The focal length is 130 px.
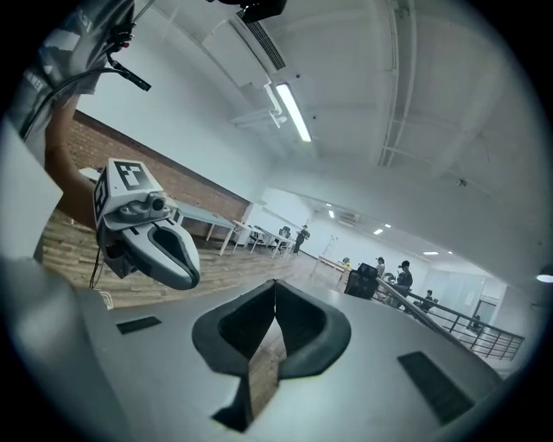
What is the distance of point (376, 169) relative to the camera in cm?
265.3

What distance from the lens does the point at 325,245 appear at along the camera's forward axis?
249.01 inches

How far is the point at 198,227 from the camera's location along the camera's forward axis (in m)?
3.066

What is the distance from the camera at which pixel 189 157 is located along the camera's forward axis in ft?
7.489

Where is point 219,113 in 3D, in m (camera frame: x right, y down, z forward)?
(-1.204, -2.249, 2.327)

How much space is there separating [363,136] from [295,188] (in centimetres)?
214.7

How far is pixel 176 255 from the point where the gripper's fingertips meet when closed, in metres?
0.125

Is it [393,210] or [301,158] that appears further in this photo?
[301,158]

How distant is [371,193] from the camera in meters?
2.675

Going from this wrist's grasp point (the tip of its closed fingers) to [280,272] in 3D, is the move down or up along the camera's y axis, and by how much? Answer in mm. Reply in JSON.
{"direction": "down", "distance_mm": 1629}

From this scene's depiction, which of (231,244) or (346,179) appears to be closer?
(346,179)

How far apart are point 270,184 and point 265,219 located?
1452 mm

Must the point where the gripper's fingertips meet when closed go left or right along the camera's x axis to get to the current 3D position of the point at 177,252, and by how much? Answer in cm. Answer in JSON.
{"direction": "left", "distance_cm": 11.9}

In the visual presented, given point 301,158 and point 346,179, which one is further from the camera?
point 301,158

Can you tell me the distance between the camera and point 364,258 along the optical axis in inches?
211.85

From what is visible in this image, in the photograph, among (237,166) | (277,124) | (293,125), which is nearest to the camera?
(277,124)

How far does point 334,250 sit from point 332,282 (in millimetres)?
1854

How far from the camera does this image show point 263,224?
16.316 ft

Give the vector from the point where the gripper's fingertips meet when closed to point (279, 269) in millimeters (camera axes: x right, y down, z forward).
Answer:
(160, 1614, 3691)

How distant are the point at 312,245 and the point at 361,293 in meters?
4.983

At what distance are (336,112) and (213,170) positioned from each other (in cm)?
288.9

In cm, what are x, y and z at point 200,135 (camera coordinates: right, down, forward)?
(-153.6, -165.7, 226.9)

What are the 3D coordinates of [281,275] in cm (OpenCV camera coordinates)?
(18.7, 168.3, 341.6)

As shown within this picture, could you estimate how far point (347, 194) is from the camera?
9.724 feet

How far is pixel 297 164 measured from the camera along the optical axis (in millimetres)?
3807

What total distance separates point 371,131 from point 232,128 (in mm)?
3051

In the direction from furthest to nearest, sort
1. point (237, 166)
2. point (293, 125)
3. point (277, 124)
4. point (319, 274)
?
point (319, 274)
point (237, 166)
point (293, 125)
point (277, 124)
